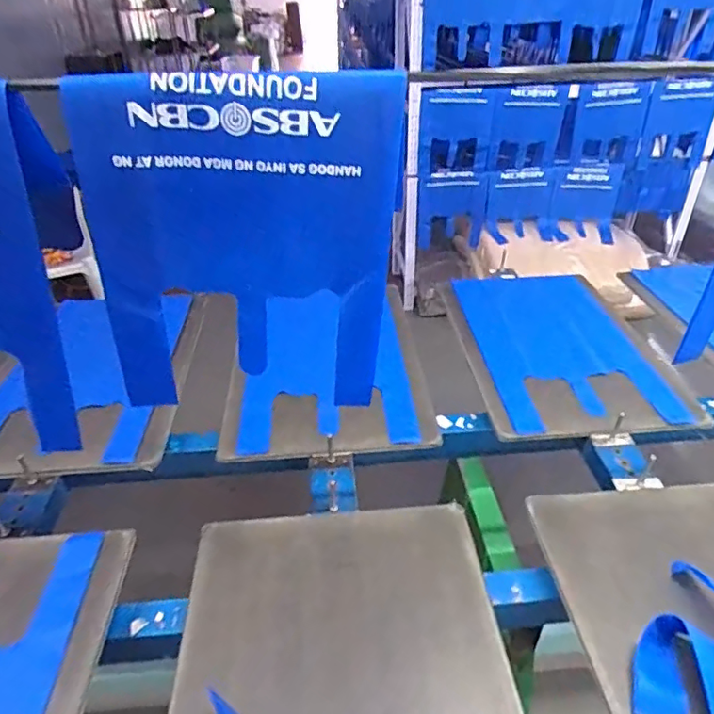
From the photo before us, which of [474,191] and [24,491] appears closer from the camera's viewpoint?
[24,491]

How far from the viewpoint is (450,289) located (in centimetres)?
144.4

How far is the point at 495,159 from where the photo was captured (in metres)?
2.635

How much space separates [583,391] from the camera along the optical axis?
108.0 centimetres

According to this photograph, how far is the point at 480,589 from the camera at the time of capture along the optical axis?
2.390 ft

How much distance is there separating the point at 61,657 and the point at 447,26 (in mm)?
2438

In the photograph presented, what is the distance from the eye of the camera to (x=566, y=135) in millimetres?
2580

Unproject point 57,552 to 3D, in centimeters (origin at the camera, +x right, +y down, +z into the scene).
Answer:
(-42.8, 28.0, 77.0)

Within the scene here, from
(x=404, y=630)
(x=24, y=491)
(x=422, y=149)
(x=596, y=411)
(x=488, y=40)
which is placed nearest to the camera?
(x=404, y=630)

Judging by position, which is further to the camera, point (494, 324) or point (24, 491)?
point (494, 324)

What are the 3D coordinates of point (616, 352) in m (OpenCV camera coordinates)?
(0.558, -0.009, 1.156)

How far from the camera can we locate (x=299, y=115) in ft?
1.784

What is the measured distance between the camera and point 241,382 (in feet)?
3.607

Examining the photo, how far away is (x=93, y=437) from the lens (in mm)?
957

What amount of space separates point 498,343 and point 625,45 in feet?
6.403

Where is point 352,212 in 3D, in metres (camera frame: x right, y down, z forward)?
(-0.005, -0.162, 0.603)

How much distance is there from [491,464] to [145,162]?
34.50 inches

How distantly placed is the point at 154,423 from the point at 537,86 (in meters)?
2.274

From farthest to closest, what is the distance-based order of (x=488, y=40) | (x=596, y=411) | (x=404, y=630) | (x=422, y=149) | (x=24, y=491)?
(x=422, y=149), (x=488, y=40), (x=596, y=411), (x=24, y=491), (x=404, y=630)

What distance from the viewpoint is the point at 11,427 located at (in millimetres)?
985

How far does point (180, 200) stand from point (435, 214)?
7.602 feet

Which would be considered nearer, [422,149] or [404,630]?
[404,630]

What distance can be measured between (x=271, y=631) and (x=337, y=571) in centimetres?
12.1
